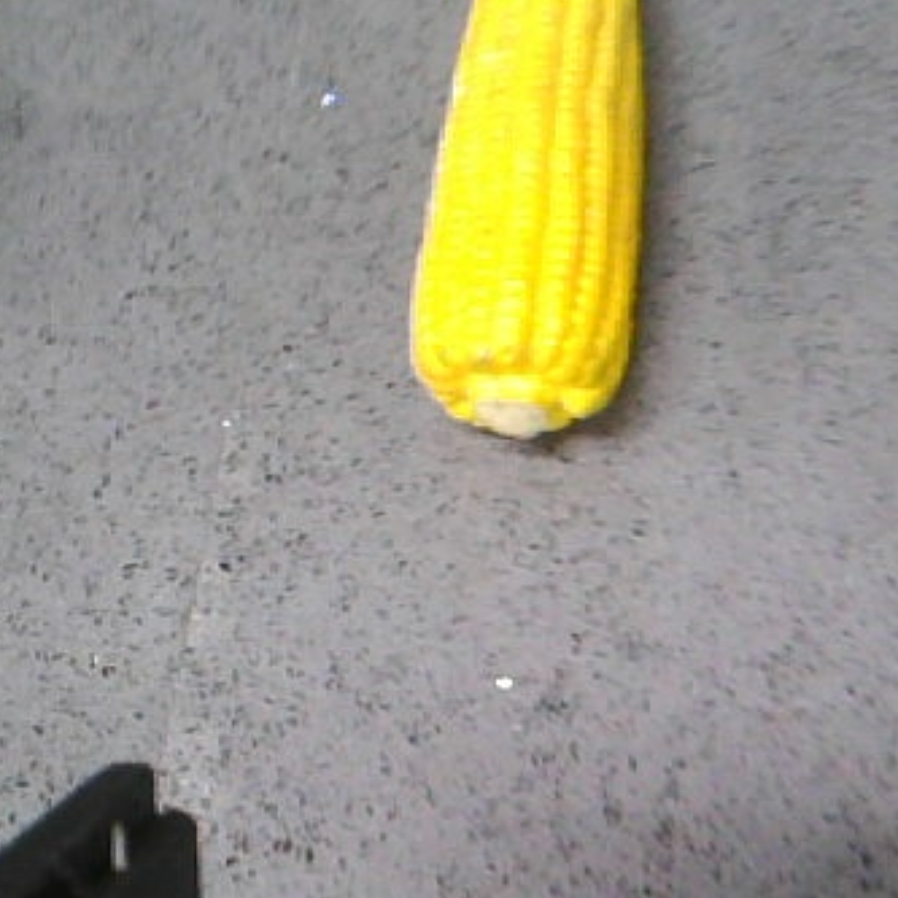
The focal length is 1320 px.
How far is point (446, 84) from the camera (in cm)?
38.1
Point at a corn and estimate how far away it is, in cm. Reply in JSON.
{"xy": [524, 276], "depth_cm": 29.6}
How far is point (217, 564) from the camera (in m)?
0.313
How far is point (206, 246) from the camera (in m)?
0.355
